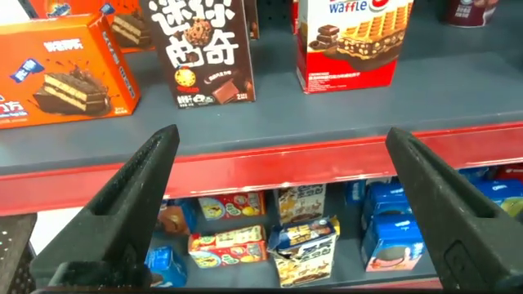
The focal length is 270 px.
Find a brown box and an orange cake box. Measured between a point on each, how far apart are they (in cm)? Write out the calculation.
Brown box: pixel (200, 39), depth ≈ 25.0 cm
Orange cake box: pixel (68, 82), depth ≈ 27.4 cm
Gap across the image ≈ 14.7 cm
Depth gap = 27.4 - 25.0 = 2.4 cm
Distance = √(gap across the image² + depth gap²) = √(14.7² + 2.4²) = 14.9 cm
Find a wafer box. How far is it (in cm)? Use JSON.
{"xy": [351, 31], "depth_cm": 25.7}
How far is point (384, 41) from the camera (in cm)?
26.8
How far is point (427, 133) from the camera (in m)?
0.250
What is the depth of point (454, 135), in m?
0.251
